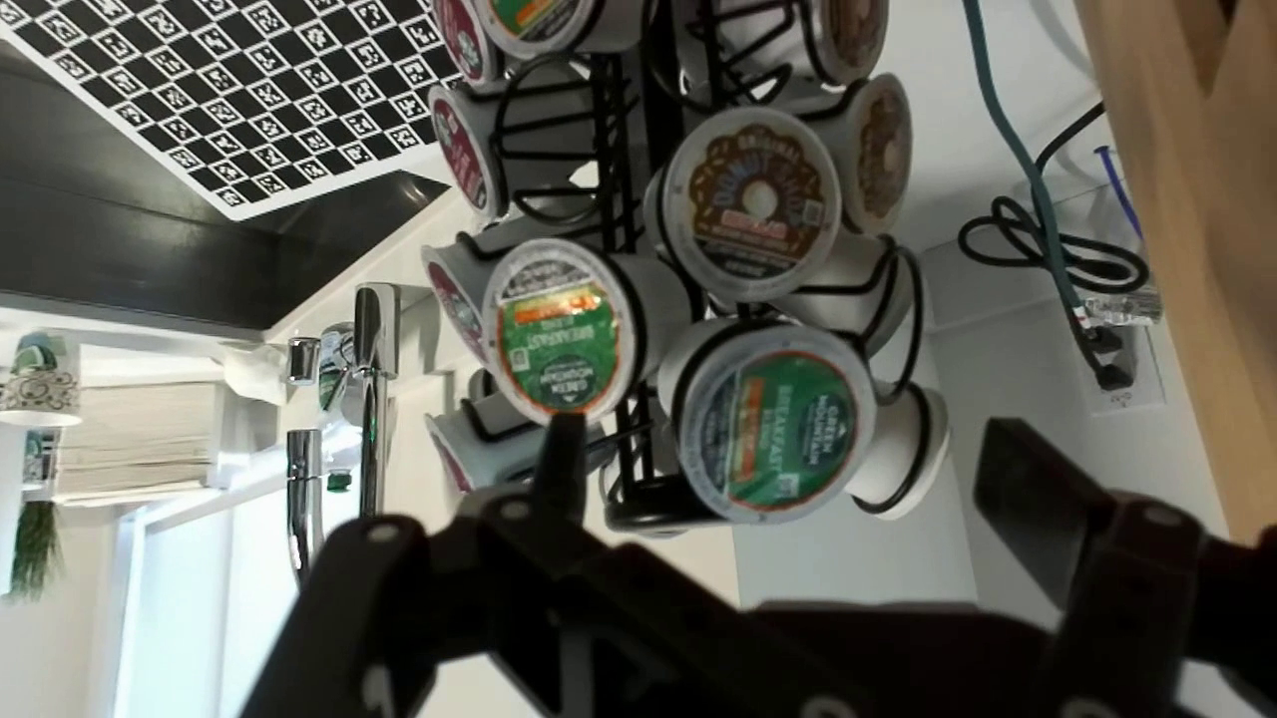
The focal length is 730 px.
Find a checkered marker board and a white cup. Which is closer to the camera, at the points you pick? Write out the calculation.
Checkered marker board: pixel (263, 91), depth ≈ 45.9 cm
White cup: pixel (587, 312), depth ≈ 18.8 cm
Compare the depths: 18.8 < 45.9
Closer to the camera: white cup
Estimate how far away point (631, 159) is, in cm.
26.7
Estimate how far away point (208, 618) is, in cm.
169.2
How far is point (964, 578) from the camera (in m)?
0.818
